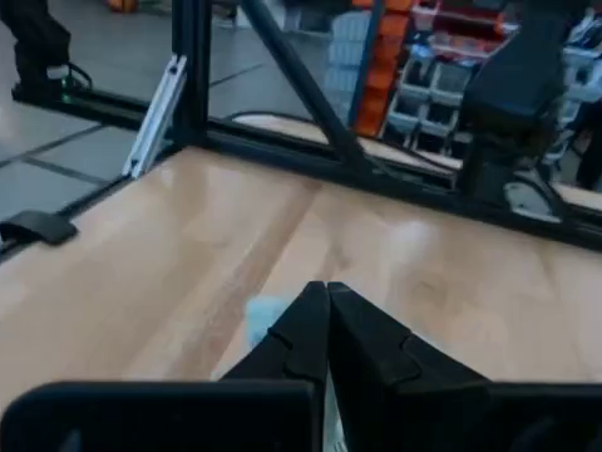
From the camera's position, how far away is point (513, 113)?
396 millimetres

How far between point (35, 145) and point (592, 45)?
2.75m

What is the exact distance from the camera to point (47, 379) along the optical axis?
0.21m

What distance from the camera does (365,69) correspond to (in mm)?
2135

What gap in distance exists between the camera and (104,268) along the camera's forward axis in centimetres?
29.7

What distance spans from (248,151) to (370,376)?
449mm

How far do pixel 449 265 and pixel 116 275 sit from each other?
0.921 ft

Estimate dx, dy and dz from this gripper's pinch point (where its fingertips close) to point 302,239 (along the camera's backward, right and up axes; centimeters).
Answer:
(-26.1, -0.4, 0.7)

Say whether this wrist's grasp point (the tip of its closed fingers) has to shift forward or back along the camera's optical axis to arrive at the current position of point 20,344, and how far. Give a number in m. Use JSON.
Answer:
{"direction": "forward", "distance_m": 0.121}

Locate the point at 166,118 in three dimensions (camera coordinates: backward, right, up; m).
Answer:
(-0.454, -0.153, 0.121)

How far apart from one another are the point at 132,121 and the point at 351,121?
1.89m

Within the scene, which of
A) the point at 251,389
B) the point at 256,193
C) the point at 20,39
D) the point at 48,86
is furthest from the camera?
the point at 48,86

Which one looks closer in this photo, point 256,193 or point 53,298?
point 53,298

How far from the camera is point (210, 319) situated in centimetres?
27.2

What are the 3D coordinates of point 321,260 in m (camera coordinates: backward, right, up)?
(-0.349, 0.017, -0.029)

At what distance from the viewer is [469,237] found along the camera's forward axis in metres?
0.42

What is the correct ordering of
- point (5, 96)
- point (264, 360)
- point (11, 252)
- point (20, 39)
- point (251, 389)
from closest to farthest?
1. point (251, 389)
2. point (264, 360)
3. point (11, 252)
4. point (20, 39)
5. point (5, 96)

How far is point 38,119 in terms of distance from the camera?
2.56m

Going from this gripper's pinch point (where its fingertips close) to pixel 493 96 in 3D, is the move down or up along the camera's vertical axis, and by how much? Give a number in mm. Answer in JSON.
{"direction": "up", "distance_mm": 146}

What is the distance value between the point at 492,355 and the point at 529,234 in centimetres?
21.0

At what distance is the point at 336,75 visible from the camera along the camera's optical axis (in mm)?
2340

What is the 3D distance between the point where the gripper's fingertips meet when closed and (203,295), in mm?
198

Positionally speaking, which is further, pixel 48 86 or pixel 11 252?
pixel 48 86

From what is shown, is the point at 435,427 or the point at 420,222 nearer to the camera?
the point at 435,427

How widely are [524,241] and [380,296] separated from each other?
207 millimetres

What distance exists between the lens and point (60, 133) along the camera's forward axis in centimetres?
246.1

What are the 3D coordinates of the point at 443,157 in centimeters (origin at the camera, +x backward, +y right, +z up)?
(-55.8, 19.2, 9.2)
